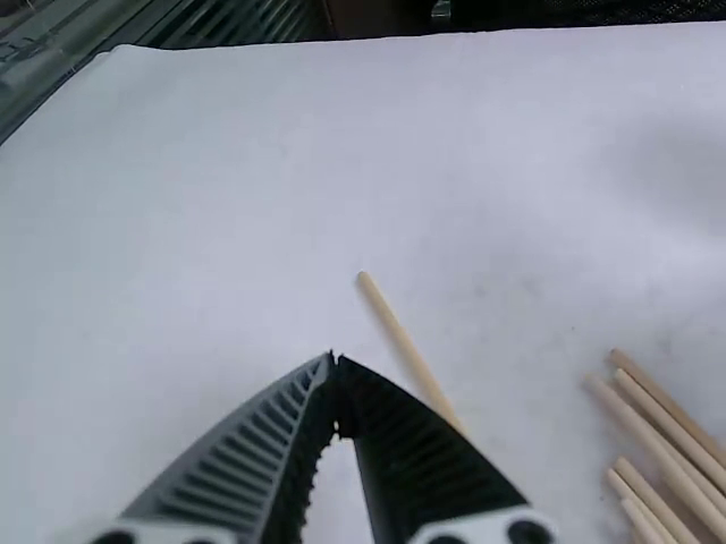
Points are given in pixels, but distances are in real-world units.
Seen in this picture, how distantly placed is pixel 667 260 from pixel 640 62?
0.478ft

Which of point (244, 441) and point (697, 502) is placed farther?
point (697, 502)

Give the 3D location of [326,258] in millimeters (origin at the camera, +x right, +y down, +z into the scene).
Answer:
(-12, -3, 252)

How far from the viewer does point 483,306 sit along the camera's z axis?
0.223 meters

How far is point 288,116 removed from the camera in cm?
33.1

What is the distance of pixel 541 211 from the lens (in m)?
0.246

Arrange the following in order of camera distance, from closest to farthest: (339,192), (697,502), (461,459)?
(461,459), (697,502), (339,192)

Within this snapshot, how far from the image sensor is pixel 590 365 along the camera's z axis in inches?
7.89

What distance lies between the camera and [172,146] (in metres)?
0.338

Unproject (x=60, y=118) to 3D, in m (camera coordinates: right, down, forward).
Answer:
(-0.222, -0.112, 0.396)

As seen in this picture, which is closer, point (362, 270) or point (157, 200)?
point (362, 270)

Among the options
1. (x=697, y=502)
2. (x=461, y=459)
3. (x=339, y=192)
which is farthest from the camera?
(x=339, y=192)

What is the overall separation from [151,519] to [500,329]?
6.56 inches

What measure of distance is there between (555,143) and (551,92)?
45 mm

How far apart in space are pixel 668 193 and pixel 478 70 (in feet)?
0.456

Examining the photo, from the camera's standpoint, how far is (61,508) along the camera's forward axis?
0.207 metres

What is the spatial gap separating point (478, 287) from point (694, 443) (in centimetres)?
9.5

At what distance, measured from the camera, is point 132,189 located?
317 millimetres

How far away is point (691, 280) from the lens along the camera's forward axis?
21.3cm

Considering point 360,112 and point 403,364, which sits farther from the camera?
point 360,112

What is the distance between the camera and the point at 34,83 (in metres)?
0.494

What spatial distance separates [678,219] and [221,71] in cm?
31.0

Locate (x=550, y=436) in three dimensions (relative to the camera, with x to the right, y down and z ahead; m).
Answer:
(0.073, 0.062, 0.189)
